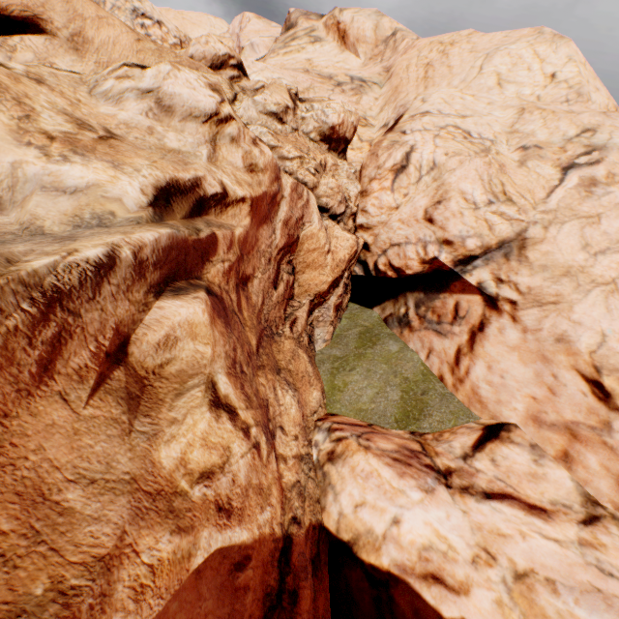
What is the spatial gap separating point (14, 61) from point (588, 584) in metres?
24.0

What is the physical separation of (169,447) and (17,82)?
615cm

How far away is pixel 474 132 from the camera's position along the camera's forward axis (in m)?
13.8

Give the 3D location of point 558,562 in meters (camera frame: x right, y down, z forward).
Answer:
(5.99, 6.08, 7.45)

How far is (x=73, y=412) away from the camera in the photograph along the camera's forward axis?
3.10 m

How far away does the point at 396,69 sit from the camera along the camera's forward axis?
870 inches

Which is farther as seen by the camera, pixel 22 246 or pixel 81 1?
pixel 81 1

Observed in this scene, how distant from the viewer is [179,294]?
463 cm

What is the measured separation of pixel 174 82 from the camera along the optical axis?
6055 mm

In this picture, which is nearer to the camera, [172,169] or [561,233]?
[172,169]

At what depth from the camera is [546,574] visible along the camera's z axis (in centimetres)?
719

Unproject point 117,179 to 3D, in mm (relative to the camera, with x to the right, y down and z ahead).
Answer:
(-2966, -2010, 4781)

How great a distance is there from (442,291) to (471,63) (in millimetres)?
13711

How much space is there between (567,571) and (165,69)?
14037 mm

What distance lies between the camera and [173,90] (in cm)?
604

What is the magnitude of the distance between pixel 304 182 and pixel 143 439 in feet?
35.8

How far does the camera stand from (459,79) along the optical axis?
56.2 ft

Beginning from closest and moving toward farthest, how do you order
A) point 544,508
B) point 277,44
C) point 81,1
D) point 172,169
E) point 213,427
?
point 213,427 < point 172,169 < point 544,508 < point 81,1 < point 277,44

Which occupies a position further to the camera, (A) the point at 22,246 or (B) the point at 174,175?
(B) the point at 174,175

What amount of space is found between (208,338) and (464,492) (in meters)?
8.68

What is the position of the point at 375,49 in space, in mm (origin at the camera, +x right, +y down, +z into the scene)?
(5713, -22392, 26688)

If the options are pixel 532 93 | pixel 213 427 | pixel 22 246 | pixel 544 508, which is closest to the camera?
pixel 22 246

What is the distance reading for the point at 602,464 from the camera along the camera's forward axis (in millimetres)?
8609
